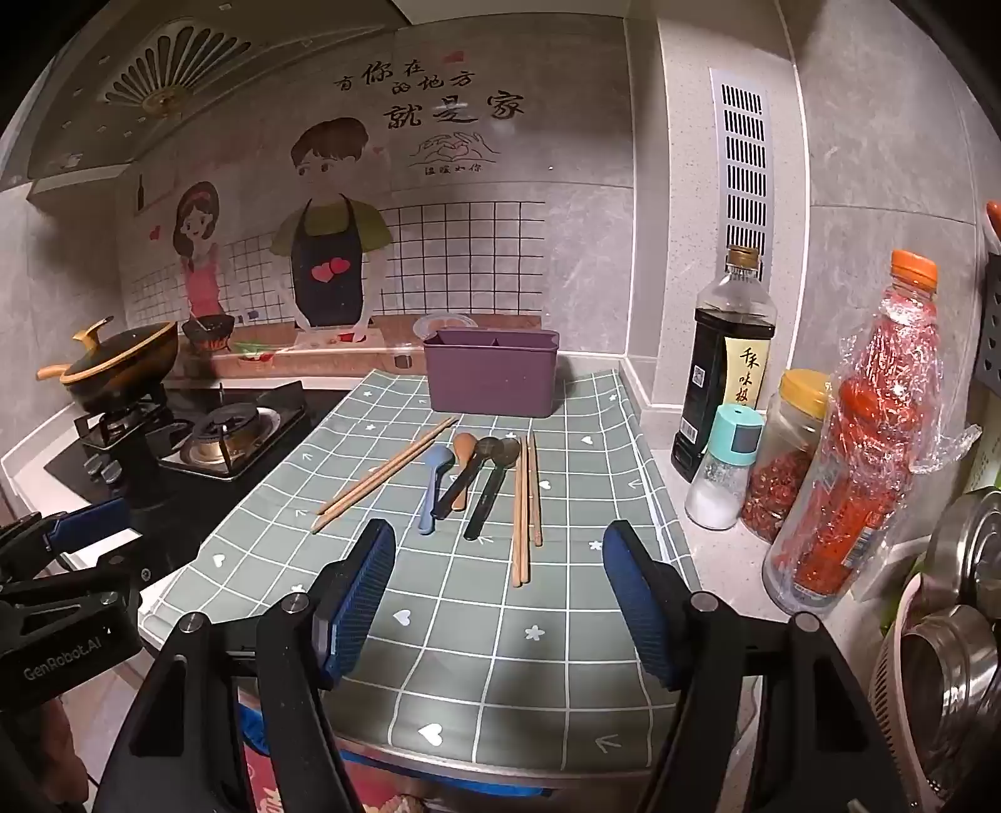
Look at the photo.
> If the salt shaker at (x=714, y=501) is the target, which direction of camera turn would correct the aim, right or left?
right
> Which vertical rule-of-thirds line is the salt shaker farther from: right or left?
left
> With x increasing rightward, is the step dx from the soy sauce bottle at (x=735, y=311) to the image centre positive?
no
> Which of the soy sauce bottle at (x=735, y=311) or the salt shaker has the larger y coordinate if y increases upward in the image?
the soy sauce bottle
> If the photo were read like a map with north at the top, which of the salt shaker or the soy sauce bottle at (x=735, y=311) would be further south?
the salt shaker
